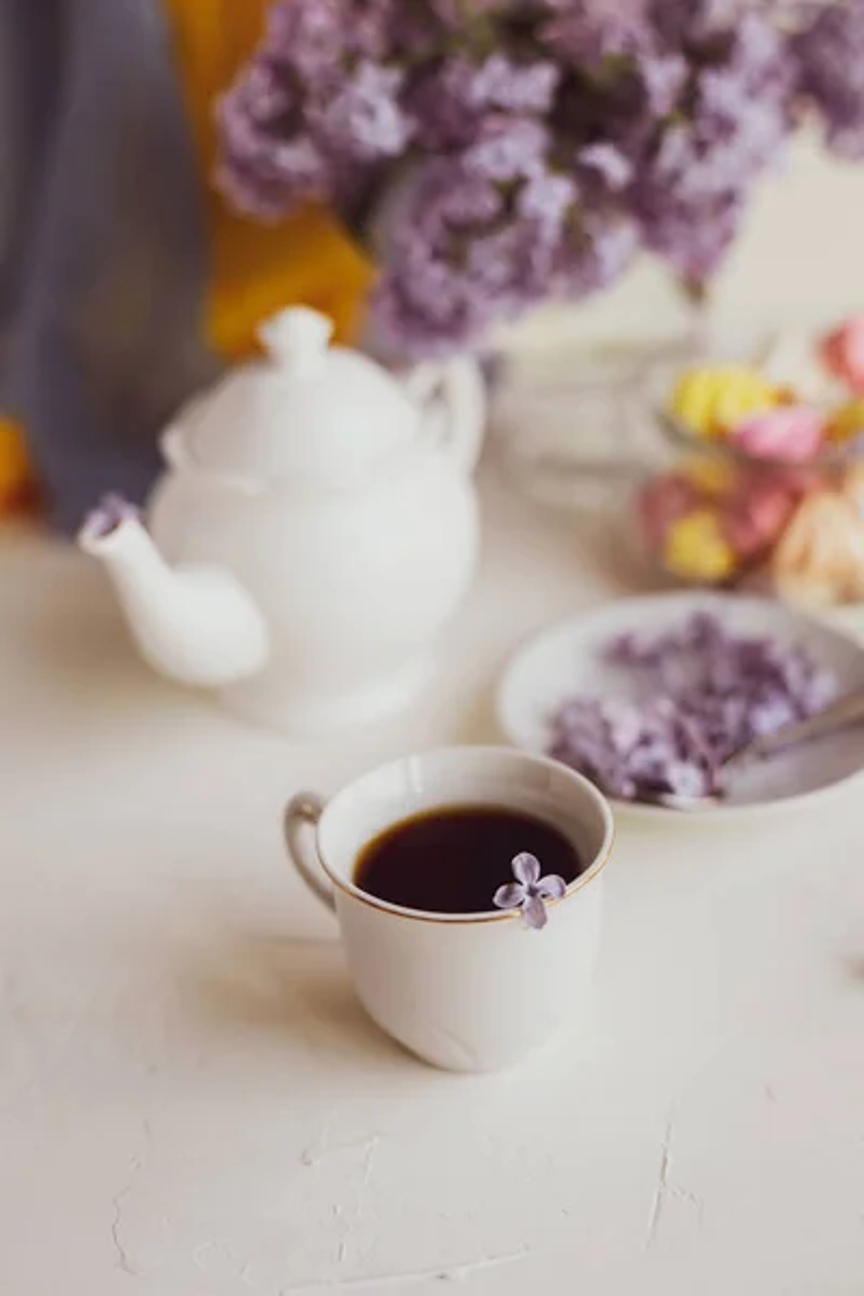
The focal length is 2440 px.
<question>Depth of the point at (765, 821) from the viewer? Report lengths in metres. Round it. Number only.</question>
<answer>0.98</answer>
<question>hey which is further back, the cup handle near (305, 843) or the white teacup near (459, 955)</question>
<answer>cup handle</answer>
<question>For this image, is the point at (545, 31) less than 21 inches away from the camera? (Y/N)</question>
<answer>N</answer>
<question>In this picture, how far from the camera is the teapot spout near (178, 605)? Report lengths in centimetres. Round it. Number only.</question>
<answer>98</answer>
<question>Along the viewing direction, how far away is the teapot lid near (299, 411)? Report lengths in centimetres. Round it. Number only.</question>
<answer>99</answer>
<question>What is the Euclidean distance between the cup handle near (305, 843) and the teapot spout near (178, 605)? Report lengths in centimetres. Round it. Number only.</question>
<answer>11</answer>
